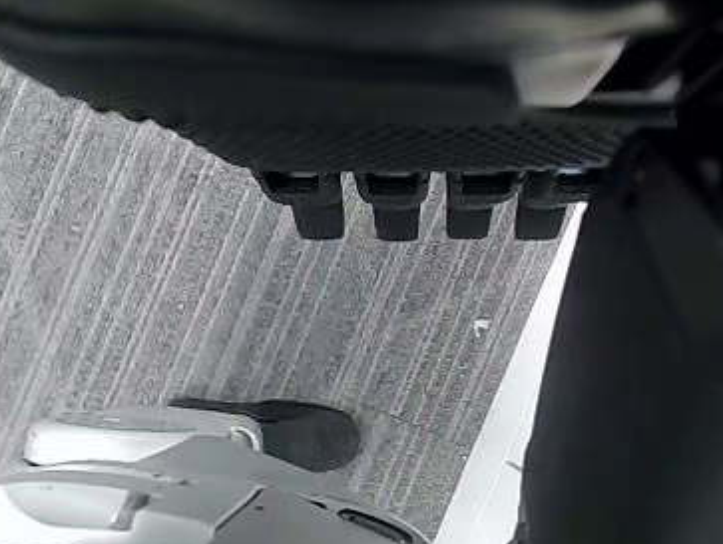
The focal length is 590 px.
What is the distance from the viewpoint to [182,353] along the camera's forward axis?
0.60 m

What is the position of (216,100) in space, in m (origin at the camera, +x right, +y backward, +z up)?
(-0.015, -0.066, 0.017)

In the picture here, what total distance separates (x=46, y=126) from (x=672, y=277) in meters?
0.65

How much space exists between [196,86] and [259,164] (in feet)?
0.08

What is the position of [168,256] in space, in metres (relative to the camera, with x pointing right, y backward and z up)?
(-0.184, -0.599, 0.013)

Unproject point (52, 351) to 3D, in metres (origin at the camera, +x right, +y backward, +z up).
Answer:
(-0.290, -0.586, -0.077)

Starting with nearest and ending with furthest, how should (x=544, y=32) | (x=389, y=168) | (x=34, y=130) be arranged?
(x=544, y=32) < (x=389, y=168) < (x=34, y=130)

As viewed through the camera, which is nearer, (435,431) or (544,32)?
(544,32)

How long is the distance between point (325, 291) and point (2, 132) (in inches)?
12.73

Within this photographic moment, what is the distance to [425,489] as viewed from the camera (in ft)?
1.99

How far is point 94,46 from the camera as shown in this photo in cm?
5.8

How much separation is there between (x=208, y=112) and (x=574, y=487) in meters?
0.06

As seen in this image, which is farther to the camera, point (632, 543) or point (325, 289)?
point (325, 289)

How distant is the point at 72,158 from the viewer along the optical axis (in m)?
0.60

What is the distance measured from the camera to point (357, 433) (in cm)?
60.2

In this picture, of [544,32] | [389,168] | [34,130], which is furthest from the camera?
[34,130]

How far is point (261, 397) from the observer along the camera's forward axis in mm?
600

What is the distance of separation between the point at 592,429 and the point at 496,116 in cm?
3.4

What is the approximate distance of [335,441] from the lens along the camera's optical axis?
591 millimetres

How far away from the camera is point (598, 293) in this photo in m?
0.06

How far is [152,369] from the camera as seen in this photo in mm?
592

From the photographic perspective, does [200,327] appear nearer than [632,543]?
No

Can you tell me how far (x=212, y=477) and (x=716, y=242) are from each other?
0.264ft
